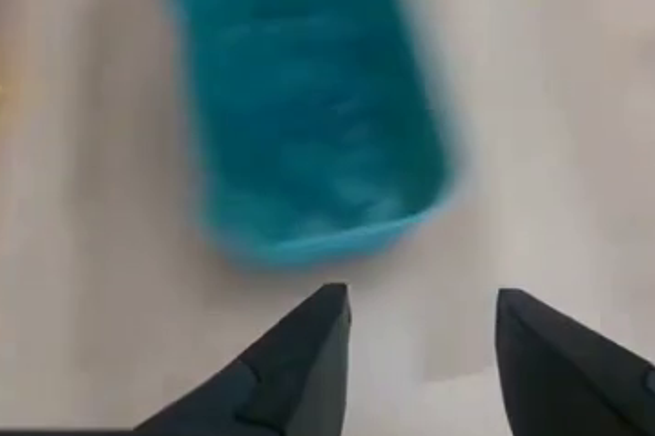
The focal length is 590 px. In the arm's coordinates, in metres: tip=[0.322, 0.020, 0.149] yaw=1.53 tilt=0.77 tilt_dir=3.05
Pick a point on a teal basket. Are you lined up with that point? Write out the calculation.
Teal basket: at (320, 130)
Where the gripper would land, going straight down: (370, 398)
Gap right in the picture ≈ -0.026 m
Gap up in the picture ≈ 0.126 m
Picture right, in the arm's axes = (cos(yaw), sin(yaw)) = (cos(1.53), sin(1.53)) = (0.041, 0.999)
Picture up, in the arm's axes = (-sin(yaw), cos(yaw)) = (-0.999, 0.041)
Move = gap right × picture right + gap up × picture up = -0.026 × (0.041, 0.999) + 0.126 × (-0.999, 0.041) = (-0.127, -0.021) m
Goal = tip + move = (0.322, 0.020) + (-0.127, -0.021) = (0.195, -0.001) m
Distance to move = √((-0.127)² + (-0.021)²) = 0.129 m
Lined up (within 0.02 m)? 0.129 ≥ 0.02, so no
